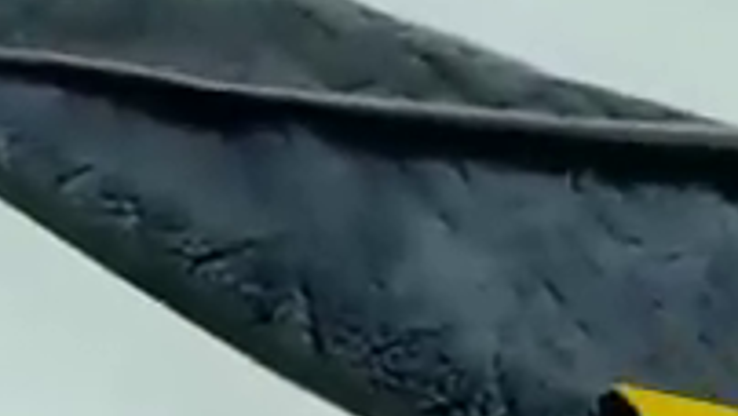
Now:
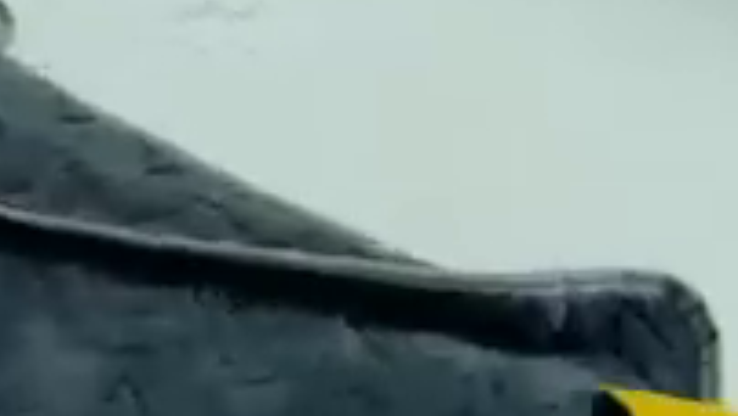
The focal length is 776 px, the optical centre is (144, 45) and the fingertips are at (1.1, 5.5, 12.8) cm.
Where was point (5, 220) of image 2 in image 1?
[359, 112]
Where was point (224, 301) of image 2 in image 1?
[608, 184]
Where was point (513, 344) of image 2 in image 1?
out of view
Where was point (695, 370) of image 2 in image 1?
out of view
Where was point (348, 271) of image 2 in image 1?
[722, 142]
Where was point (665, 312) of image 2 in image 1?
out of view
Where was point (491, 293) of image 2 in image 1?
out of view
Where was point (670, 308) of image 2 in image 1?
out of view
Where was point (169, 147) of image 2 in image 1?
[495, 49]
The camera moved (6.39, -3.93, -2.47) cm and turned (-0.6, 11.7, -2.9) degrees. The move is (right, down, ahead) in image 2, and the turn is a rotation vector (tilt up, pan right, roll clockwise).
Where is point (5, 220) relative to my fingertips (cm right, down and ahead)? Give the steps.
In image 1: (359, 112)
Lens distortion: small
Without the rotation = (359, 112) rotated by (0.6, -11.7, 2.9) degrees = (192, 108)
Shift in x = 192 − 5 = 187 px
Pixels from centre = 192 − 144 = 48 px
Depth = (focal length × move right − pixels from centre × move ahead) / shift = (776 × 6.39 − 48 × (-2.47)) / 187 = (4958.64 − (-118.56)) / 187 = 5077.2 / 187 = 27.2 cm
Right of the camera ≈ -5.0 cm
Down from the camera ≈ 6.4 cm
Offset = (right, down, depth) − fingertips = (-5.0, 6.4, 27.2) − (1.1, 5.5, 12.8) = (-6.1, 0.9, 14.4) cm
Between the fingers? no
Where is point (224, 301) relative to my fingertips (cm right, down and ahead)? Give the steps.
In image 1: (608, 184)
Lens distortion: too large to triangulate
Estimated depth ≈ 24.4 cm
Right of the camera ≈ 2.6 cm
Down from the camera ≈ 8.4 cm
Offset = (right, down, depth) − fingertips = (2.6, 8.4, 24.4) − (1.1, 5.5, 12.8) = (1.5, 2.9, 11.6) cm
Between the fingers? no
